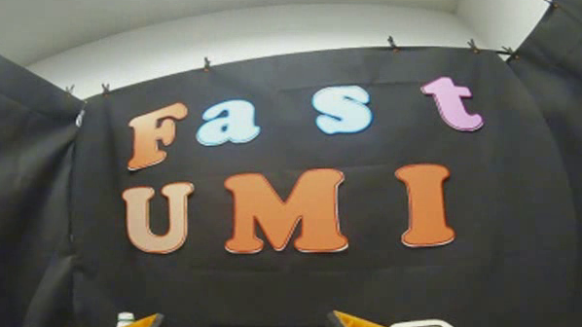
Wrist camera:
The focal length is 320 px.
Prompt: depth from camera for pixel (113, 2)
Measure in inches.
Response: approximately 75.4 in

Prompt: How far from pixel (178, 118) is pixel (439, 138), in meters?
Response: approximately 0.972 m

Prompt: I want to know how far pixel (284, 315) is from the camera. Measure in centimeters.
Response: approximately 88.9 cm

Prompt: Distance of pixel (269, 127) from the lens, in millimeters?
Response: approximately 1115 mm

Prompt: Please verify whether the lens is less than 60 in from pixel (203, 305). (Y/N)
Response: Y

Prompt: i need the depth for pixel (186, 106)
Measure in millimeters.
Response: approximately 1219 mm

